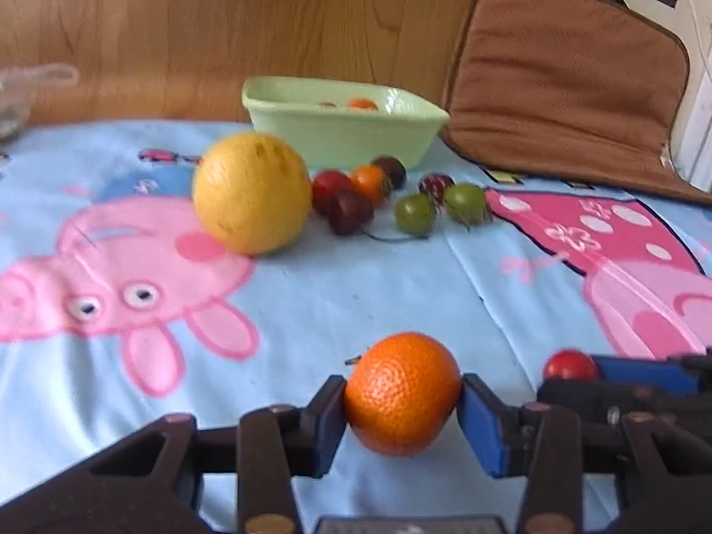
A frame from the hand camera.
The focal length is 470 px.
Would the lens need a longer focus distance for the orange seen at (403, 390) than for the red tomato seen at (564, 362)?

No

Which wording, closer to or farther from, turns 'the orange seen at (403, 390) is ___ the lens than the red tomato seen at (564, 362)' into an incorrect statement?

Farther from

Between saying the cartoon-print cloth seen at (64, 305) is on the photo's right and saying it is on the photo's left, which is the mistake, the second or the first?

The first

In the image, which direction should the orange seen at (403, 390) be nudged to increase its distance from the red tomato seen at (564, 362), right or left?

Left

If I flick the cartoon-print cloth seen at (64, 305) sideways toward whichever left-or-right border of the image is closest, does it go right or left?

Left

